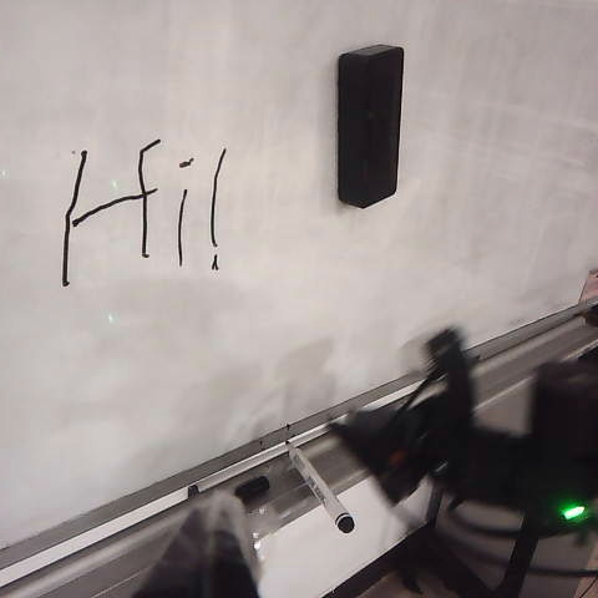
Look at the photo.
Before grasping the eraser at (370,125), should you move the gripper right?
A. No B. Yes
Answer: B.
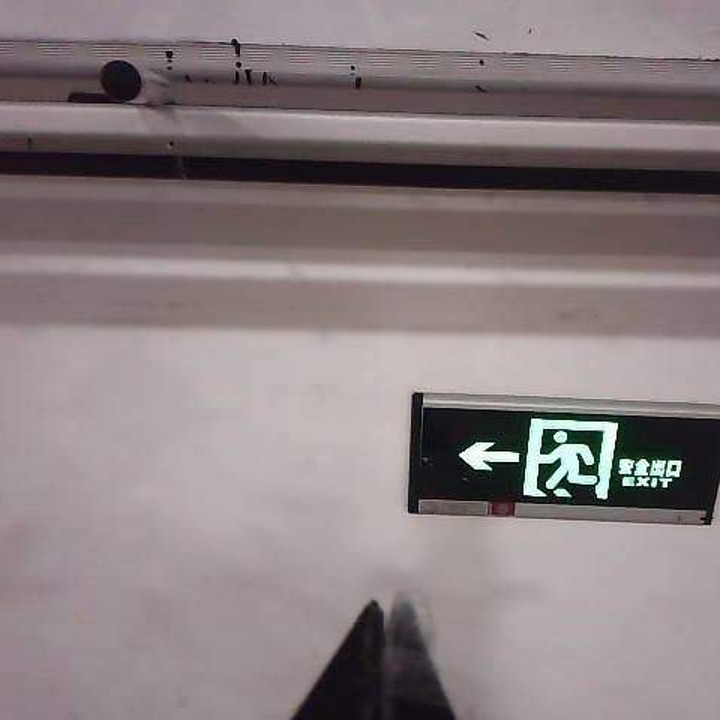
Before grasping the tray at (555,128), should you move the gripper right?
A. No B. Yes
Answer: B.
